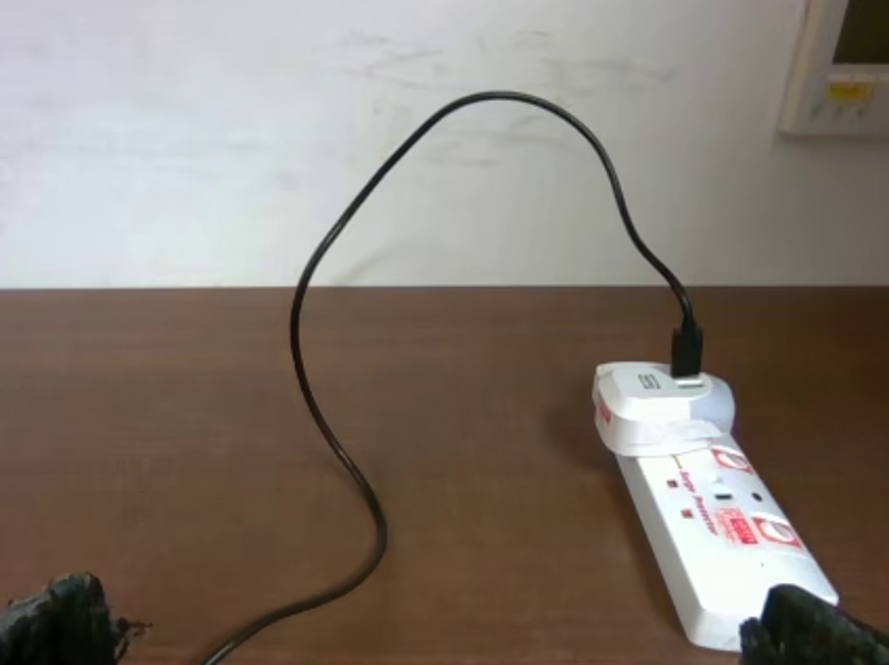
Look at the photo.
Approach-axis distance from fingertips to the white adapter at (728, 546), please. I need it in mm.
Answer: 168 millimeters.
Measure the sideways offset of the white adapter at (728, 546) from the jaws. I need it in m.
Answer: Right by 0.128 meters.
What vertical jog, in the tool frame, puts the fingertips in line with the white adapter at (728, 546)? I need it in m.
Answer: Down by 0.127 meters.
